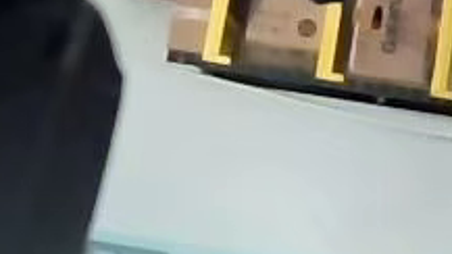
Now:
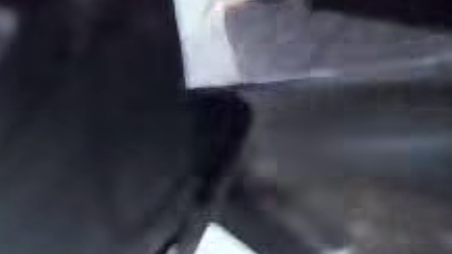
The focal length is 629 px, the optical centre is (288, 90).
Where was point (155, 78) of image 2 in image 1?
moved
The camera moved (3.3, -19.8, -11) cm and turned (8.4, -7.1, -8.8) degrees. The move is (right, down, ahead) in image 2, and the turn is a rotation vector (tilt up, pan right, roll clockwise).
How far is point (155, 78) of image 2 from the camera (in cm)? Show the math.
In image 1: it moved, so can't triangulate
Depth ≈ 7.7 cm
